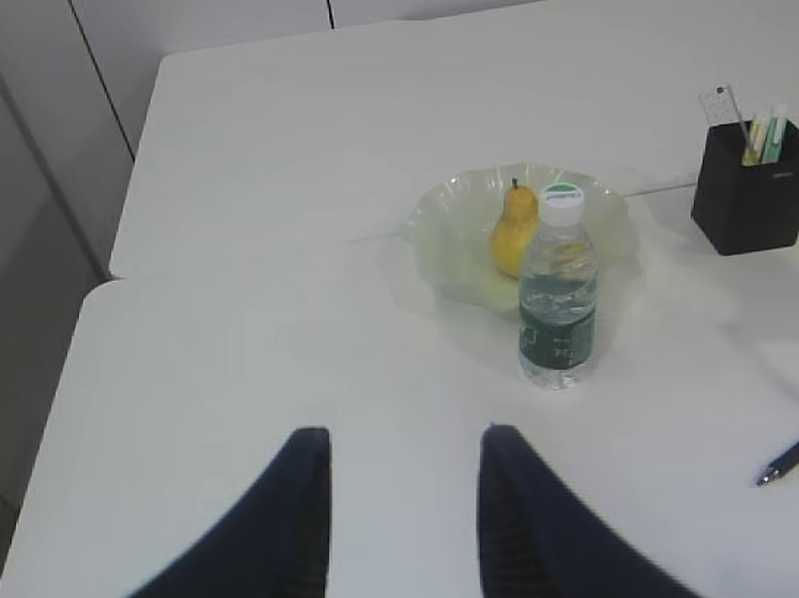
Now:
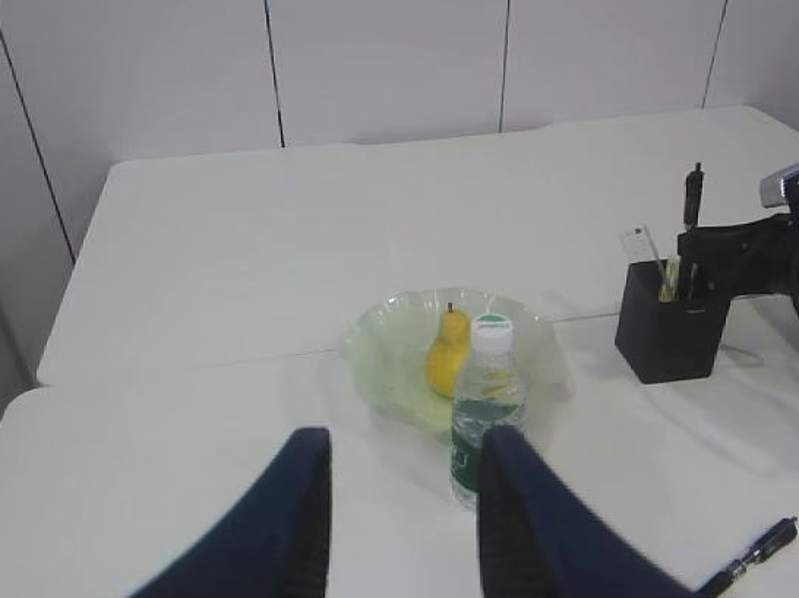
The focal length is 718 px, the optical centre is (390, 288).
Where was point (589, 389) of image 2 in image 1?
[663, 263]
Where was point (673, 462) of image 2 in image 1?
[754, 334]
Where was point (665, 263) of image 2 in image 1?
[749, 125]
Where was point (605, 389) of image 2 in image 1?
[680, 263]
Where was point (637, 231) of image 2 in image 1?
[718, 91]
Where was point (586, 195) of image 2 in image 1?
[660, 59]
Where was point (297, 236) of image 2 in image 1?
[353, 121]
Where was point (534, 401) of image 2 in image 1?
[606, 275]
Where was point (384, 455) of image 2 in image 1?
[450, 335]
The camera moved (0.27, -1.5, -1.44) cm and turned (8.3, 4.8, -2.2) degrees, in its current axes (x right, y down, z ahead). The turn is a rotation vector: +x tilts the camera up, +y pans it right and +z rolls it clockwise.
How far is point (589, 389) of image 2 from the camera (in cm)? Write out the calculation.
In image 1: (663, 263)
Lens distortion: small
Corrected for the turn = (663, 263) rotated by (-8.3, -4.8, 2.2) degrees = (596, 376)
Shift in y = 376 - 389 = -13 px
Pixels from centre = 376 - 288 = 88 px
Depth = (focal length * move down - pixels from centre * move ahead) / shift = (718 * (-1.5) - 88 * (-1.44)) / (-13) = (-1077 - (-126.72)) / (-13) = -950.28 / (-13) = 73.1 cm
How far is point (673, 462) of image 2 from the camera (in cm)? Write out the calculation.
In image 1: (754, 334)
Lens distortion: small
Corrected for the turn = (754, 334) rotated by (-8.3, -4.8, 2.2) degrees = (684, 449)
Shift in y = 449 - 462 = -13 px
Pixels from centre = 449 - 288 = 161 px
Depth = (focal length * move down - pixels from centre * move ahead) / shift = (718 * (-1.5) - 161 * (-1.44)) / (-13) = (-1077 - (-231.84)) / (-13) = -845.16 / (-13) = 65.0 cm
